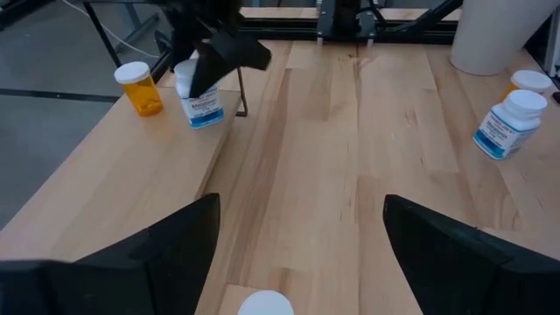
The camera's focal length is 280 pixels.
* **EE-frame vertical error the white round cap at (133,71) (cm; count down as positive):** -3.9
* **the white bottle at (510,125) L/R of the gripper:** right
* **the white round cap at (133,71) observed depth (cm):** 37.9
* **gripper advance needed to reach the white bottle at (510,125) (cm):** 24.9
